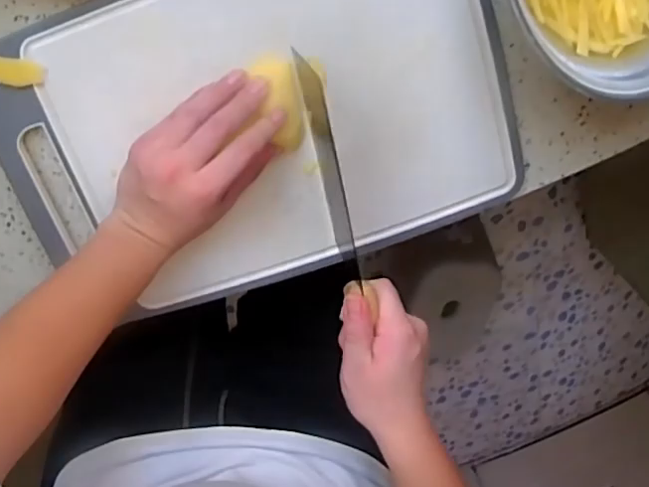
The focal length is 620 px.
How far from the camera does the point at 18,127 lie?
455 millimetres

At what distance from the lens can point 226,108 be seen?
44.2cm

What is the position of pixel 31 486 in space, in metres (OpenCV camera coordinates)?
(-0.320, 0.309, 0.634)

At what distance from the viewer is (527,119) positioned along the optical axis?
53.4 centimetres

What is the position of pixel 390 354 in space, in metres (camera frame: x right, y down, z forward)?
(0.052, 0.085, 0.463)

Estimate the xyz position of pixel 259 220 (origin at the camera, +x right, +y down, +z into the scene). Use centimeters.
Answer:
(-5.6, -2.0, 52.8)

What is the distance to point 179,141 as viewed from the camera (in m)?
0.437

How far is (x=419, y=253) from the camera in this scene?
156.6 centimetres

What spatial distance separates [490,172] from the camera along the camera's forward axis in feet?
1.784

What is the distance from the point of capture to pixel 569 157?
0.566m

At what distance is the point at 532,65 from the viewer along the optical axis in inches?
20.06

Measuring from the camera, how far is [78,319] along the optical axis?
1.334 feet
